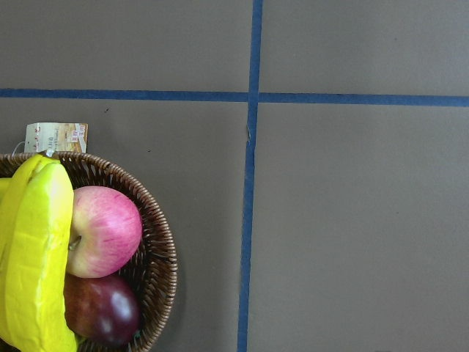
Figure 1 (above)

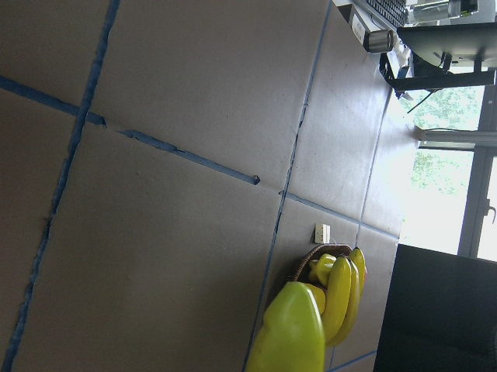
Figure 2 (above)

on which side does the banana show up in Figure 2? Right
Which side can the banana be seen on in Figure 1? Left
